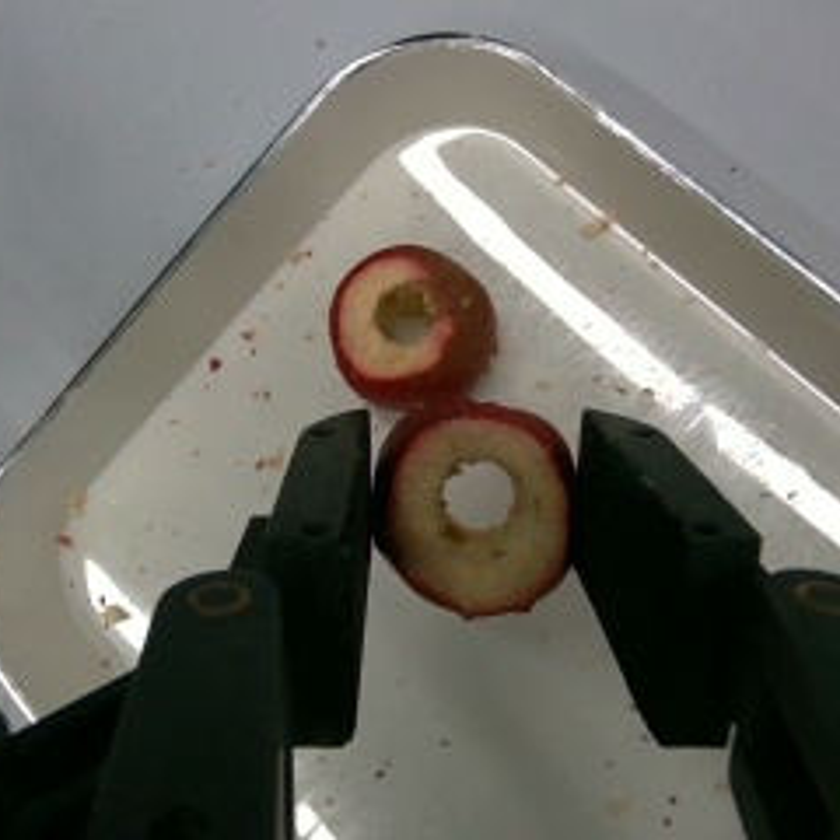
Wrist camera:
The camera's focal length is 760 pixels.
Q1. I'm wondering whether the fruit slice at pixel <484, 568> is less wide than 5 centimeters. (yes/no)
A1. yes

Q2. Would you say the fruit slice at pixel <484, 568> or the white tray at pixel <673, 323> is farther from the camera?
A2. the white tray

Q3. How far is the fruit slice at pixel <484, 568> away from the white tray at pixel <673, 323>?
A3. 2.7 inches

